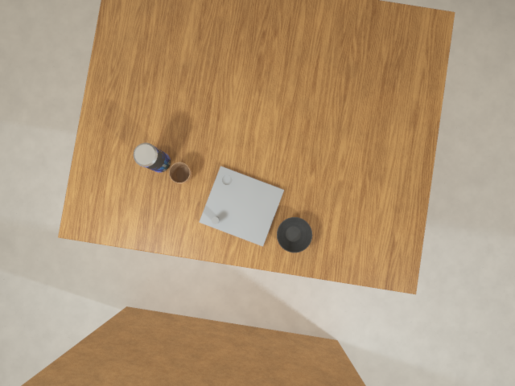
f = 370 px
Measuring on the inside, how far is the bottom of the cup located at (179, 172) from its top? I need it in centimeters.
5.0 cm
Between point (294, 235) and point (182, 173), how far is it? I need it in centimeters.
32.4 cm
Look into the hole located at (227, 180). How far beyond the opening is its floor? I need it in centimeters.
0.5 cm
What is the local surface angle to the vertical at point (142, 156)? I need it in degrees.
90 degrees
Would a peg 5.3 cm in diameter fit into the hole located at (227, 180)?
No
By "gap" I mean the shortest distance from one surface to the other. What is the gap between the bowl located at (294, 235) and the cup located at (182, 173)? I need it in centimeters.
24.5 cm
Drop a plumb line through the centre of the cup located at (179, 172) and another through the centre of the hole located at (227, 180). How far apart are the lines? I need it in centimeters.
11.1 cm
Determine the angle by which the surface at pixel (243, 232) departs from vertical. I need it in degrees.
90 degrees
